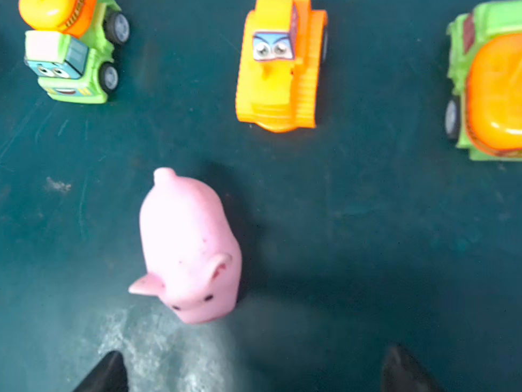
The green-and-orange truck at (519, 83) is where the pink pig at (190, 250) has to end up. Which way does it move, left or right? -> right
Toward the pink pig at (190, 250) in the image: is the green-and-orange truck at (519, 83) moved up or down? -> down
